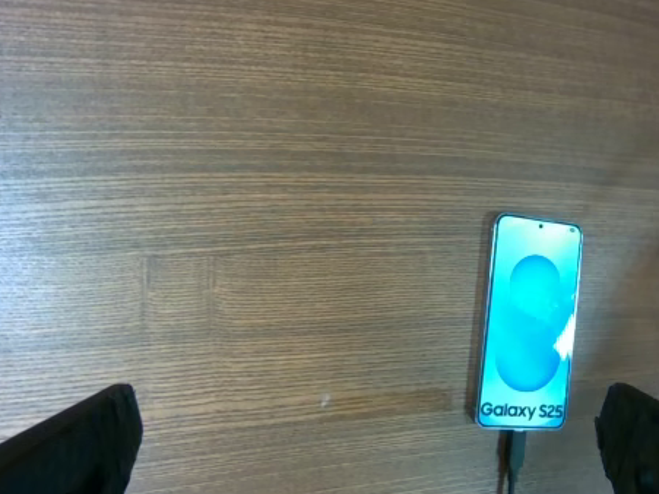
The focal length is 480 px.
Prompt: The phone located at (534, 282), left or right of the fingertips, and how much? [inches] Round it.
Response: Maybe 4 in right.

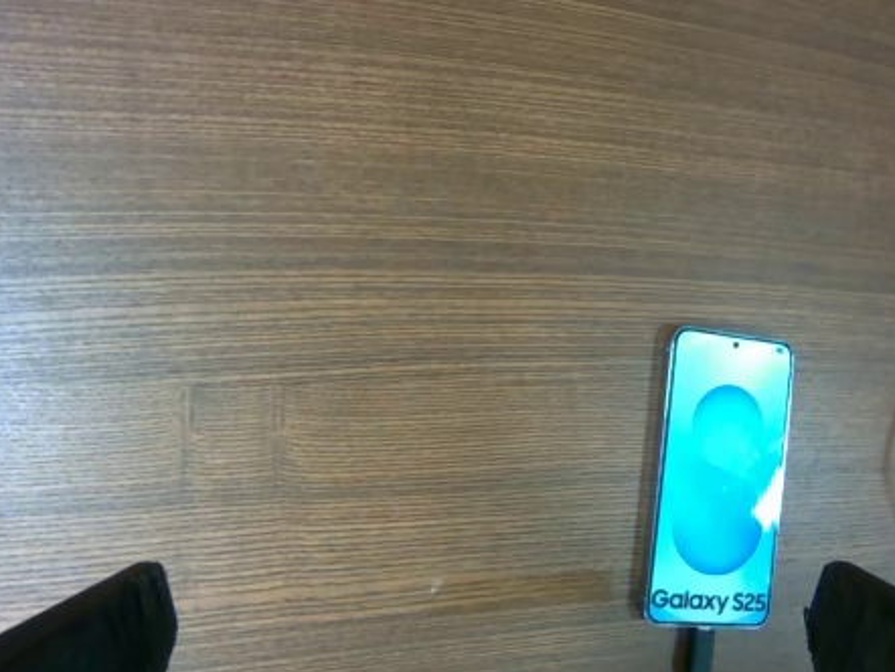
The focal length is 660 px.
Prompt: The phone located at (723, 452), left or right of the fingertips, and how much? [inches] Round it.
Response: Maybe 4 in right.

